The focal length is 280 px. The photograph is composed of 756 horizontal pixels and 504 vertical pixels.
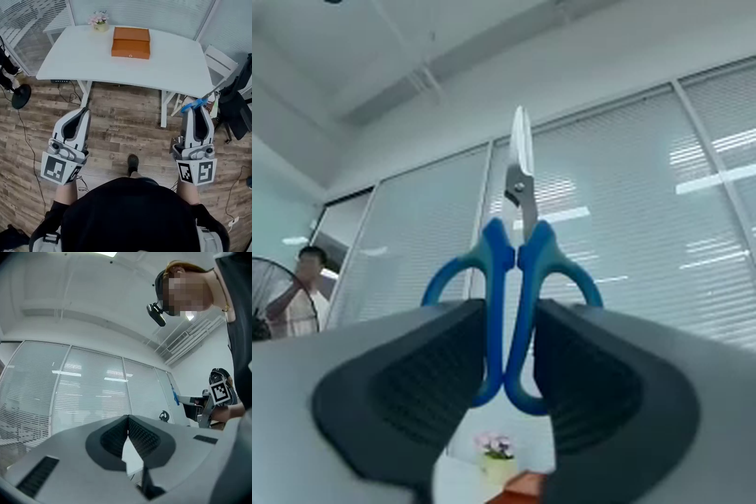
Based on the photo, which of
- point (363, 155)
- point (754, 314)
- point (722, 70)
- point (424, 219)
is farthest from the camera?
point (363, 155)

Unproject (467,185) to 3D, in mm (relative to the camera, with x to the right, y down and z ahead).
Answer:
(-208, -367, 1562)

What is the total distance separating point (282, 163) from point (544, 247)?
9.851 ft

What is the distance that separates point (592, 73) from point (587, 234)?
3.408 ft

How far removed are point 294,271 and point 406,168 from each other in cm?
143.8

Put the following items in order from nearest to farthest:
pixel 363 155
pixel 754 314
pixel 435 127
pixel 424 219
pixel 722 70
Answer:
pixel 754 314
pixel 722 70
pixel 424 219
pixel 435 127
pixel 363 155

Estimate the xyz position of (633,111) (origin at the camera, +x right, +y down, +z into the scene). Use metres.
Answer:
(0.660, -0.673, 1.212)

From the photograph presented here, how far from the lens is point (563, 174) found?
1.297m

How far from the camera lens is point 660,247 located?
95.8cm

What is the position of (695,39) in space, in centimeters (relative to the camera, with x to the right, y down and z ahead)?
(111.9, -112.5, 111.3)

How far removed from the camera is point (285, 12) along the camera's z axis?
1.549 meters

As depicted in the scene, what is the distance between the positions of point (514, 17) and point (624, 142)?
4.824 ft

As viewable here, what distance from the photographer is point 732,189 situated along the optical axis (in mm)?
860

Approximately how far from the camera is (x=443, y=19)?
5.754 feet

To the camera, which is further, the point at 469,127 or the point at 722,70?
the point at 469,127

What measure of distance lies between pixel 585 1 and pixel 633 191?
5.816 ft

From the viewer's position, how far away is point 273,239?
6.920 feet

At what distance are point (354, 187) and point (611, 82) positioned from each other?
2204mm

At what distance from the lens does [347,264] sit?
1.823 meters

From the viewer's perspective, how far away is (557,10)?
1688 millimetres

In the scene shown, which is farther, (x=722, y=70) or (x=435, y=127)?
(x=435, y=127)

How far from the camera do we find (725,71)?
0.984 meters
